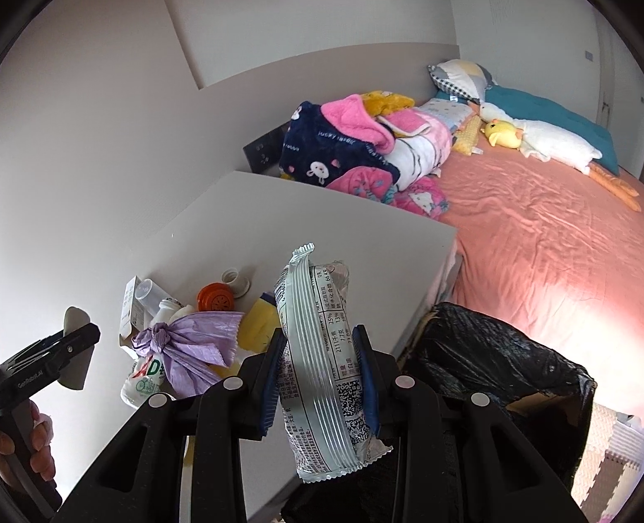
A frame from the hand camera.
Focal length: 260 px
So how much further back is the spot at pixel x=470, y=133 than the spot at pixel x=521, y=386, then? No need to be exact.
68 centimeters
So how far away from us is the spot at pixel x=237, y=146 in this picture? No need to be exact.
53 centimeters
How far away from the viewer does the black-lined trash bin at x=505, y=365 sit? No need to be exact.
28 centimeters
depth from camera for the silver ribbed snack wrapper at x=319, y=365
No need to be exact.
9 centimeters
Depth reading at the spot at pixel x=123, y=190? No need to be exact.
36 centimeters
The spot at pixel x=421, y=131 is it farther from camera than the spot at pixel x=444, y=242? Reply YES or NO.
YES
Could you estimate how far the spot at pixel x=273, y=164 is from the camera? No need to be exact.
63 centimeters
